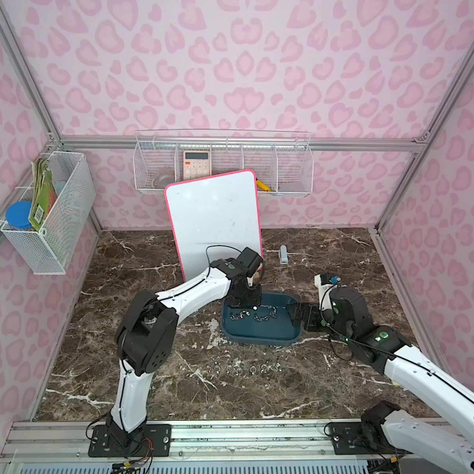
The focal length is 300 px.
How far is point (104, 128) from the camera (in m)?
0.951
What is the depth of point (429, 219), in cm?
100.2
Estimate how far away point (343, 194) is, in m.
1.157
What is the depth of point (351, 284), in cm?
105.6
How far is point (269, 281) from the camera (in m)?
1.065
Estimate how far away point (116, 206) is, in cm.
119.7
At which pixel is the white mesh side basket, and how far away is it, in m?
(63, 192), 0.793 m
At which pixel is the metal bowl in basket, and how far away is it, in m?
(162, 181), 0.948 m
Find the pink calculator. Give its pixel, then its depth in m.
(196, 162), 0.962 m
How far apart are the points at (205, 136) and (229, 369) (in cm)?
73.5
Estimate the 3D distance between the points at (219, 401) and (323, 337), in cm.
37.3
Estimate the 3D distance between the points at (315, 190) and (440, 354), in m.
0.688
